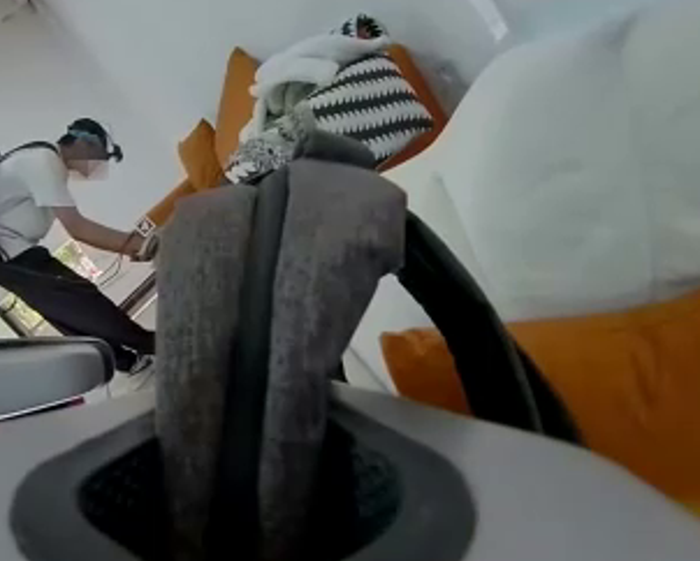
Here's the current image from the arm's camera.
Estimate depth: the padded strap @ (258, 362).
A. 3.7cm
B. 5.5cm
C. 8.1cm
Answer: C. 8.1cm
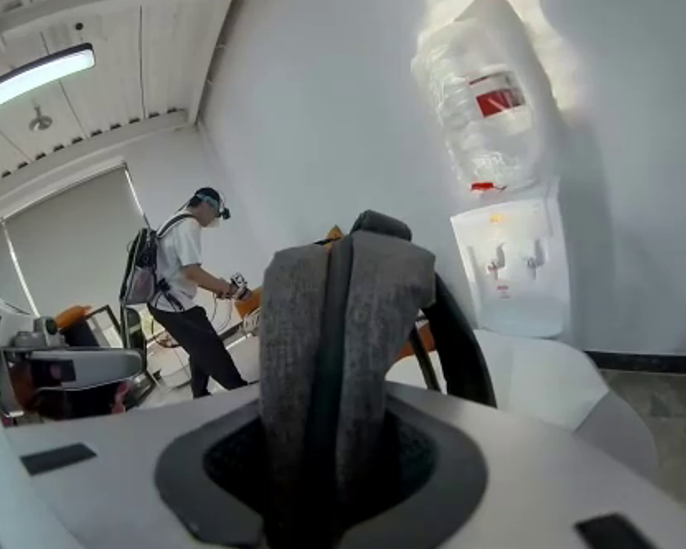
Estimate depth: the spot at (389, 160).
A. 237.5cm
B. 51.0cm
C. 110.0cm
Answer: C. 110.0cm
